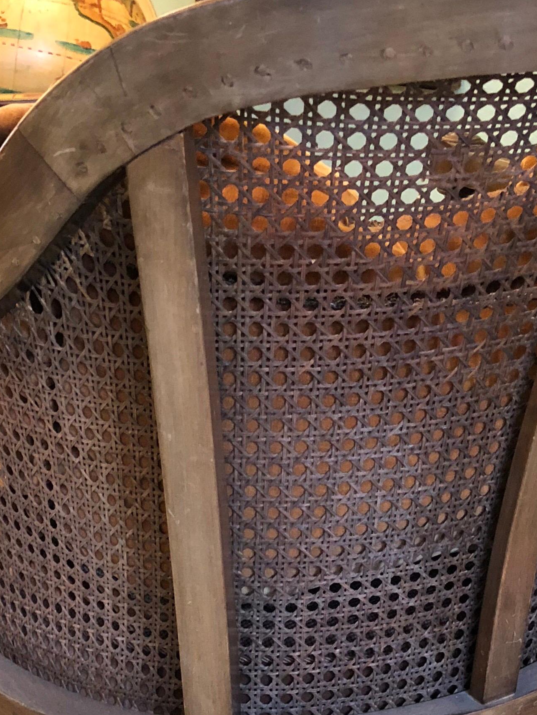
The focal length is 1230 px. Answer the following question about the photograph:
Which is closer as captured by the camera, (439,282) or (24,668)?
(439,282)

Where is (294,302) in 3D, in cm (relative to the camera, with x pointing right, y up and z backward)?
(2, 4, -87)

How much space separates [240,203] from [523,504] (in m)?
0.35

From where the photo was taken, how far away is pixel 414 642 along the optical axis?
3.40 feet

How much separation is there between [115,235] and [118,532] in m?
0.27

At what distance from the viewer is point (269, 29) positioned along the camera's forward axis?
0.71m

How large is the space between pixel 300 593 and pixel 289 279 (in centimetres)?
28

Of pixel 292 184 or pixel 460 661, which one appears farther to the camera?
pixel 460 661

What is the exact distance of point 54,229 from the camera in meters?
0.85

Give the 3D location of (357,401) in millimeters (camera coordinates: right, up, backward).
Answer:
(67, -33, -924)

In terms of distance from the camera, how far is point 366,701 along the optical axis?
1.04 metres

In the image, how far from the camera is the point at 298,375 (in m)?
0.90

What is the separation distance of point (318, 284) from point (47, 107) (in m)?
0.21

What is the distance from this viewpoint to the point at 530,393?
0.95 m

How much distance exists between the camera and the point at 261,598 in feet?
3.32

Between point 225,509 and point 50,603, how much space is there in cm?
26

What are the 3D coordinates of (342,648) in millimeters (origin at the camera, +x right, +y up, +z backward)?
(63, -246, -1022)

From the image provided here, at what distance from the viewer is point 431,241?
85cm

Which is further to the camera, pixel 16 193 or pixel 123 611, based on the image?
pixel 123 611

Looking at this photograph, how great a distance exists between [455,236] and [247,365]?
0.17 m

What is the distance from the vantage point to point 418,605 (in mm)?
1022
